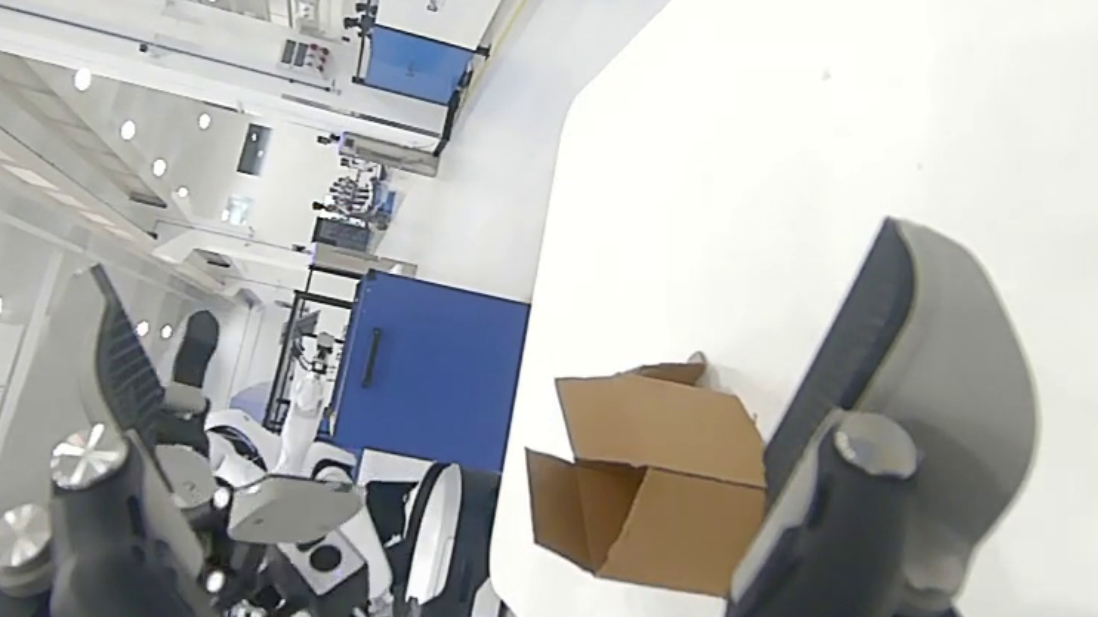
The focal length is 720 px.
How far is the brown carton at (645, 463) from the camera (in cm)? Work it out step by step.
Physical size ≈ 11.7 cm
Edge pixels: (645, 370), (645, 586)
Apparent size = 586 - 370 = 216 px
Distance from the camera = focal length × physical size / apparent size = 720 × 11.7 / 216 = 39.0 cm
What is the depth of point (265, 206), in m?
6.422
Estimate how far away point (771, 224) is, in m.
0.441
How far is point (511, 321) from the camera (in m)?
1.744
